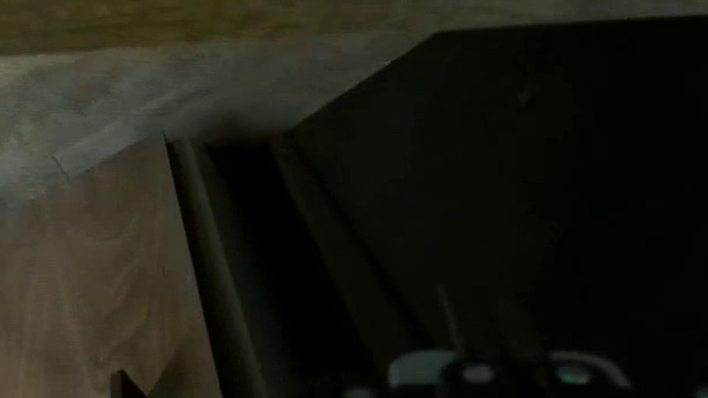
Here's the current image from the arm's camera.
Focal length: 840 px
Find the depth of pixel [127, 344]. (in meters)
Somewhere near 0.588 meters.
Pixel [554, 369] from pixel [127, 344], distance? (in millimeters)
Looks like 504 millimeters.
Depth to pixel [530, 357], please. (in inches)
It's about 5.3 inches away.
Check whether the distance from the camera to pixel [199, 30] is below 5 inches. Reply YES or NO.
NO.
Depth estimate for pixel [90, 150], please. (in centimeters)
Roughly 100.3 centimeters from the viewpoint.
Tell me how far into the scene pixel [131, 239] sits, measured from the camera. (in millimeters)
Looks like 725 millimeters.
